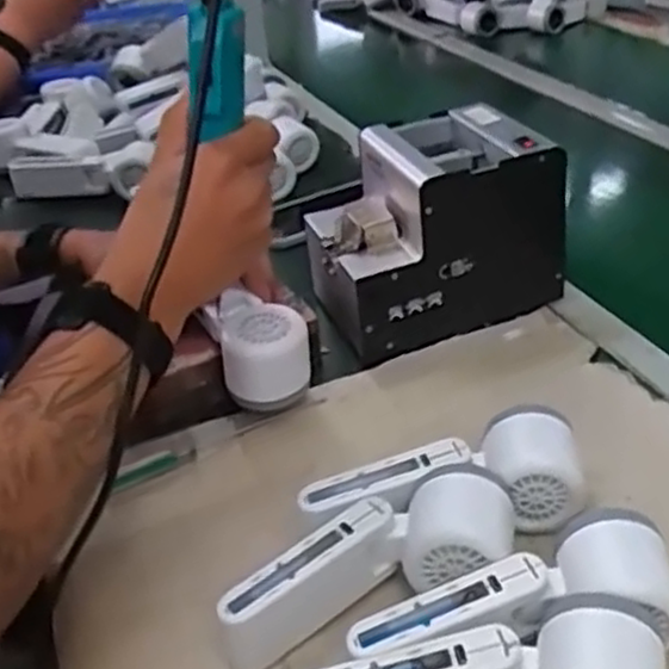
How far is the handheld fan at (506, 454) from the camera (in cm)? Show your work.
Edges: (298, 495), (584, 495)
Actual size ≈ 16.8 cm
Apparent size = 584 − 298 = 286 px
Focal length ≈ 840 px
Depth = focal length × actual size ÷ apparent size = 840 × 16.8 ÷ 286 = 49.3 cm
